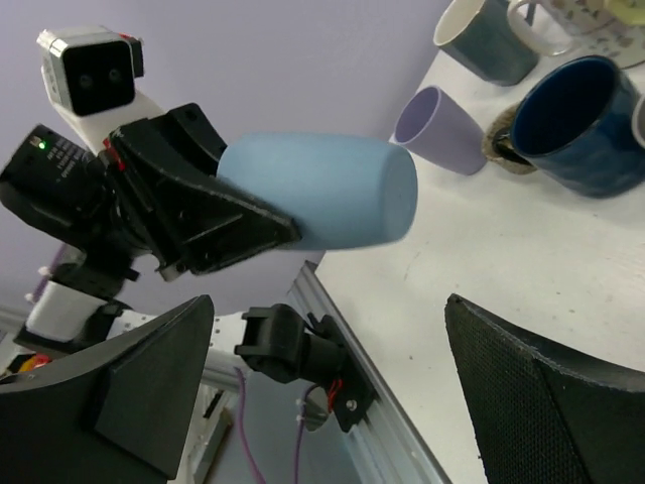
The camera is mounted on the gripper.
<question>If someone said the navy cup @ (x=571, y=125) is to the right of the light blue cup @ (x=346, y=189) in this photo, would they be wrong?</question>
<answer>No.</answer>
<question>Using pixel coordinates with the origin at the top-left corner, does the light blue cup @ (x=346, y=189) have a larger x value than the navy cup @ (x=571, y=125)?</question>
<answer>No.</answer>
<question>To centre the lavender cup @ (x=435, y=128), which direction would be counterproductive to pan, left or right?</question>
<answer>Left.</answer>
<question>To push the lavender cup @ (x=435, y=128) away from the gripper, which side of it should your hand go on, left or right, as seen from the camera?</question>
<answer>Left.</answer>
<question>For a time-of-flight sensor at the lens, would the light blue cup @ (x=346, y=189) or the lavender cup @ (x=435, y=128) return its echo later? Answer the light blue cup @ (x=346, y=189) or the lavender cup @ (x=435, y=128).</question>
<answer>The lavender cup.</answer>
